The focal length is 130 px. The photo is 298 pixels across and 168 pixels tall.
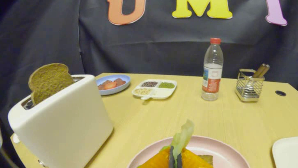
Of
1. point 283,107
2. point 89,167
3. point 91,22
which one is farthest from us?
point 91,22

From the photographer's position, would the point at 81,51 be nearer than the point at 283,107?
No

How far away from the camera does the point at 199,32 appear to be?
66.3 cm

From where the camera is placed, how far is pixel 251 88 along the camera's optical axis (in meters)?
0.356

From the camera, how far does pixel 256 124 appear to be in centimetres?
24.9

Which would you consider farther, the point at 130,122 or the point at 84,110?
the point at 130,122

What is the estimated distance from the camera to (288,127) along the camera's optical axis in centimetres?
18.7

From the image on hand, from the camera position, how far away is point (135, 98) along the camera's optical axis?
494 mm

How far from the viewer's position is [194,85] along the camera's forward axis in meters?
0.549

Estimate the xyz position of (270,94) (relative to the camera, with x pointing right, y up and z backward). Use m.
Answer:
(0.496, -0.044, -0.373)

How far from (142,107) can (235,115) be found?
295 mm

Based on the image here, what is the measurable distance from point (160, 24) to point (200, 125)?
68.5 cm

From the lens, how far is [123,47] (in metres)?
0.839

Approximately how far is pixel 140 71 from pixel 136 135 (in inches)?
24.09

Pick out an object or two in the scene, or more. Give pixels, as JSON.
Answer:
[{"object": "toaster", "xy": [64, 130]}]

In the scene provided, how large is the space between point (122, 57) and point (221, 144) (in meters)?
0.812

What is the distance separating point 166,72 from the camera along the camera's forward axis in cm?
81.3

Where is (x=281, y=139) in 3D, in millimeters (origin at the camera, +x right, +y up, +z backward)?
(297, -150, -159)
